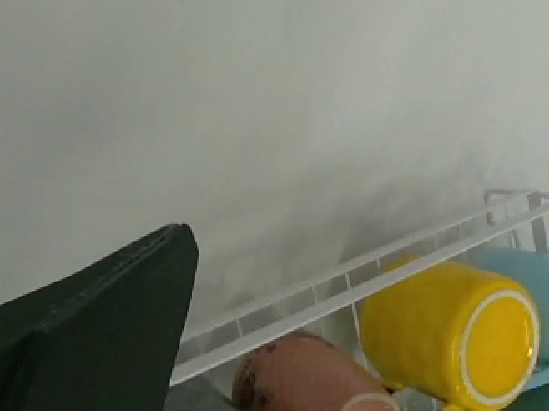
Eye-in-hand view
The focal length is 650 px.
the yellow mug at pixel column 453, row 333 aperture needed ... 7.9 centimeters
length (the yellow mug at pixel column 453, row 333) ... 11.4 centimeters
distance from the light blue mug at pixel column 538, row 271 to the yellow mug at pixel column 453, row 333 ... 10.7 centimeters
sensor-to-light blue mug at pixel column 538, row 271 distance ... 44.8 centimeters
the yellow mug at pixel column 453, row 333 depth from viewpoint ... 36.8 centimeters
